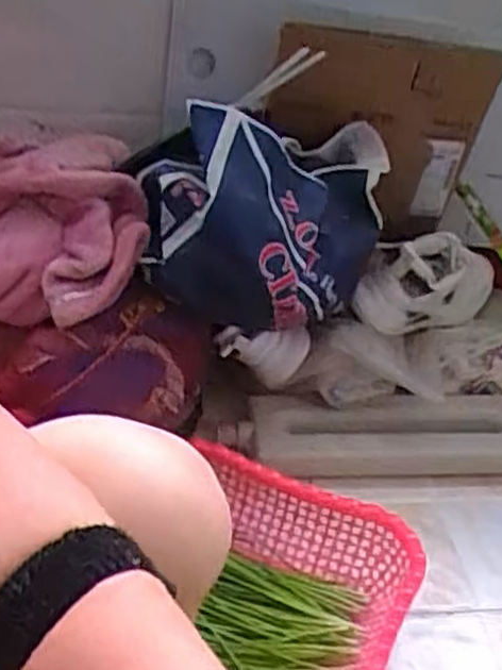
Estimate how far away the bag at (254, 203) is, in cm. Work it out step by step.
Opposite edges: (120, 166), (390, 166)
Physical size ≈ 28.2 cm
Size in pixels = 390 − 120 = 270 px
Focal length ≈ 800 px
Distance = focal length × physical size / size in pixels = 800 × 28.2 / 270 = 83.6 cm
